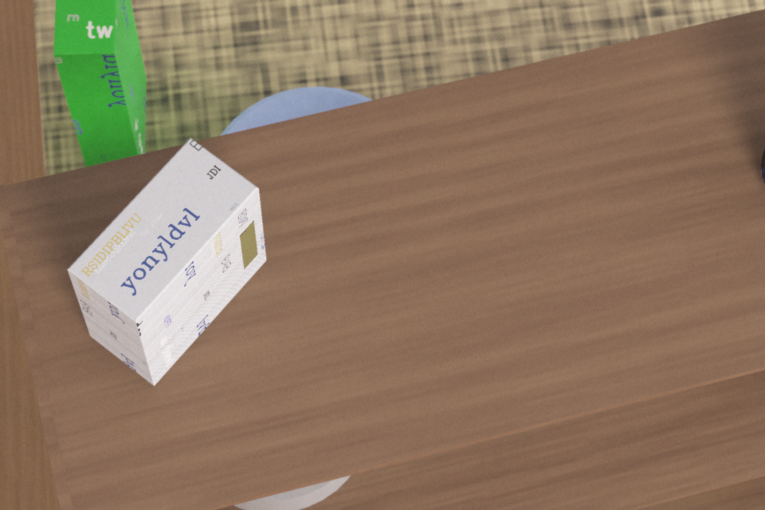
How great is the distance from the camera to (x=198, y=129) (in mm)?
1406

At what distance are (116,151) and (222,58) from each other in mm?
131

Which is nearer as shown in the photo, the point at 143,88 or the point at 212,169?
the point at 212,169

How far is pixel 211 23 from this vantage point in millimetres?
1440

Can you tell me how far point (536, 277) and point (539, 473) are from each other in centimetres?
20.5

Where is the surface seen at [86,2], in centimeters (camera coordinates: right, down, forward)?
(-18.5, -15.7, 123.1)

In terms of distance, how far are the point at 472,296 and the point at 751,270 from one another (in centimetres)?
13.1

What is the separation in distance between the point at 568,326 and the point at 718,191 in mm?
101

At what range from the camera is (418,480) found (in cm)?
109.0

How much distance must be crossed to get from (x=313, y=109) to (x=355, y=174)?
463mm

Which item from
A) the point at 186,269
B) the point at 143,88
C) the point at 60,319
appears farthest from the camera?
the point at 143,88

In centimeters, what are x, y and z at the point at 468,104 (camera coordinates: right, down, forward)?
(4.2, -7.3, 95.5)

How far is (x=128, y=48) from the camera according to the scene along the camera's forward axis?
1.304 meters

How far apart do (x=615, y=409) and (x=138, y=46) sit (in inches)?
18.11

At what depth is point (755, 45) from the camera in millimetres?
970

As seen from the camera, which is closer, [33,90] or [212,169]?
[212,169]

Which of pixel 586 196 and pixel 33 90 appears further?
pixel 33 90

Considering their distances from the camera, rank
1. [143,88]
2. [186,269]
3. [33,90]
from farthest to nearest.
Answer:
[33,90]
[143,88]
[186,269]

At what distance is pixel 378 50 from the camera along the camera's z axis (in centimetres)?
143.3

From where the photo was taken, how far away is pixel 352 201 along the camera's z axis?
3.065ft

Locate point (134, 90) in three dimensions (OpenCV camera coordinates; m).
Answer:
(-0.168, -0.111, 1.334)

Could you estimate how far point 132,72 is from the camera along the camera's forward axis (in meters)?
1.326

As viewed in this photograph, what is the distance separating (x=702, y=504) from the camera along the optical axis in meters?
1.295
